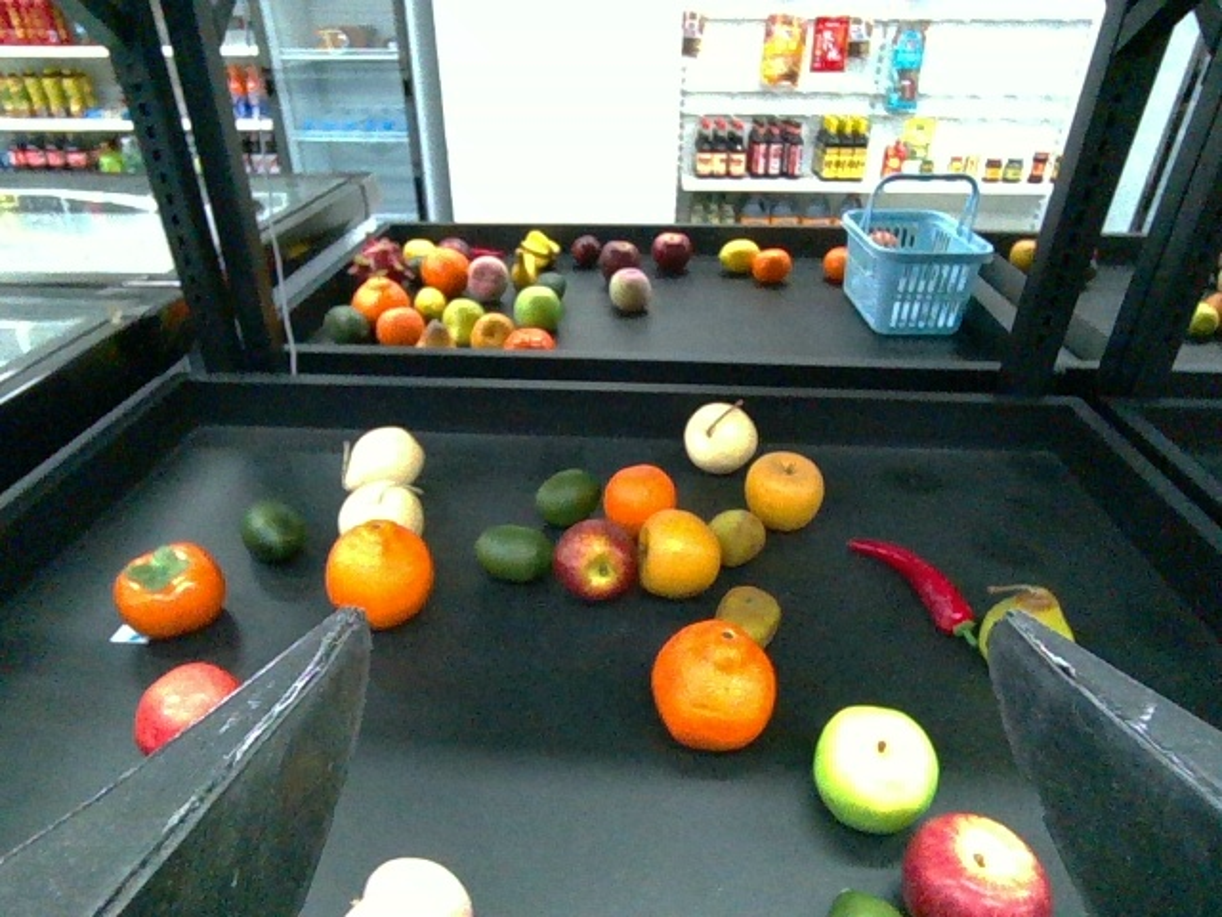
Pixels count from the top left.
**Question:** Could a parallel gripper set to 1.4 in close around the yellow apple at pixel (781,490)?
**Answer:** No.

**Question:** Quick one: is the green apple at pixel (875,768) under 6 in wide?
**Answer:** Yes.

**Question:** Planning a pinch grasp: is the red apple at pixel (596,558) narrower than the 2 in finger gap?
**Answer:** No.

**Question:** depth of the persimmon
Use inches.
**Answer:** The persimmon sits 26.4 in from the camera.

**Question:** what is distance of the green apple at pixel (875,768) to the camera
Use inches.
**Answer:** Seen from the camera, the green apple at pixel (875,768) lies at a depth of 20.6 in.

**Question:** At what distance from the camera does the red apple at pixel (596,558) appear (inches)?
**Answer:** Seen from the camera, the red apple at pixel (596,558) lies at a depth of 28.2 in.

